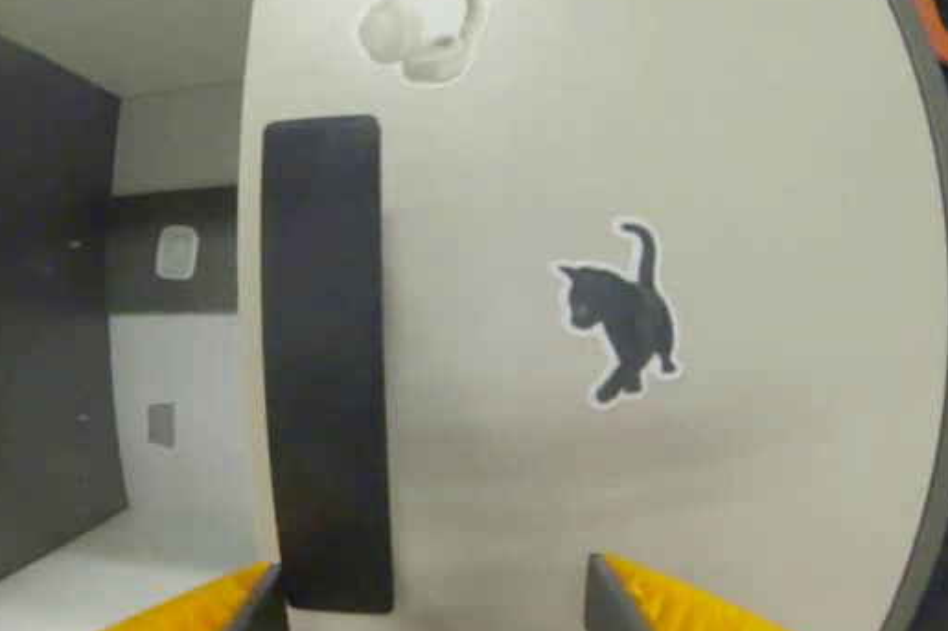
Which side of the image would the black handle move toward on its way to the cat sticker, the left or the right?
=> right
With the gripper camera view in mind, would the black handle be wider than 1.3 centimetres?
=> yes
